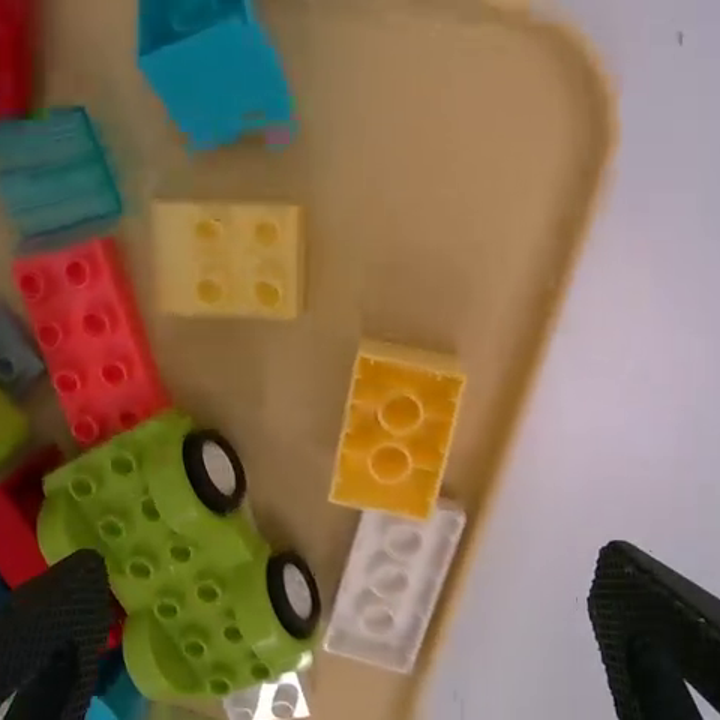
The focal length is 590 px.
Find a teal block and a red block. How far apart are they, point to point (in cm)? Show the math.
Teal block: at (50, 171), depth ≈ 16.5 cm
Red block: at (90, 338), depth ≈ 18.2 cm
Difference across the image ≈ 4.7 cm
Depth difference = 18.2 − 16.5 = 1.7 cm
Distance = √(difference across the image² + depth difference²) = √(4.7² + 1.7²) = 5.0 cm
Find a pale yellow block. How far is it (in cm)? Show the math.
Location: (227, 261)
Opposite edges: (156, 260), (303, 260)
Size in pixels = 303 − 156 = 147 px
Actual size ≈ 4.3 cm
Depth = focal length × actual size ÷ size in pixels = 590 × 4.3 ÷ 147 = 17.3 cm
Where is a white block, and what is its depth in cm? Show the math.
Location: (396, 587)
Opposite edges: (347, 564), (440, 593)
Size in pixels = √((440 − 347)² + (593 − 564)²) = 97 px
Actual size ≈ 3.3 cm
Depth = focal length × actual size ÷ size in pixels = 590 × 3.3 ÷ 97 = 20.1 cm
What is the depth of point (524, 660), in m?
0.215
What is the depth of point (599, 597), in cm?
9.3
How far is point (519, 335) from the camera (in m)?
0.180
